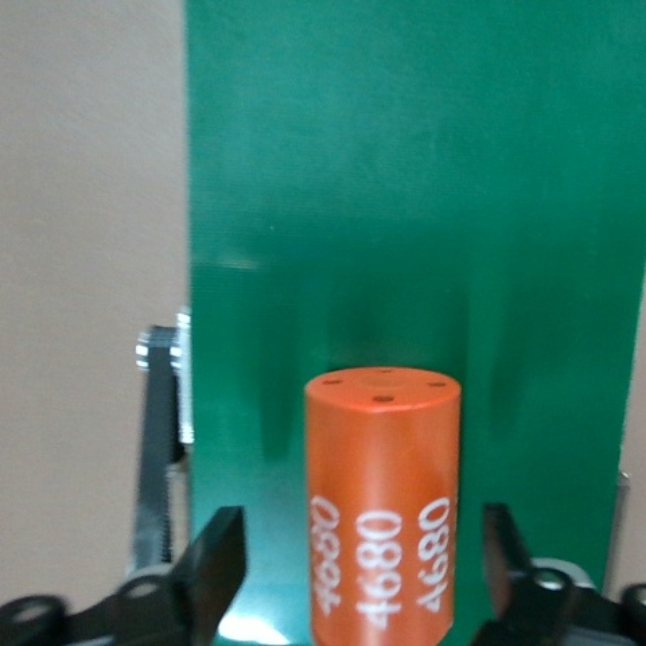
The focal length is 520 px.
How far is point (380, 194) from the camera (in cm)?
16.1
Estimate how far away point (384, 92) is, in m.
0.155
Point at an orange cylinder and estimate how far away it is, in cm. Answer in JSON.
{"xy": [384, 424], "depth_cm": 12.7}
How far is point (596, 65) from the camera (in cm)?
15.6
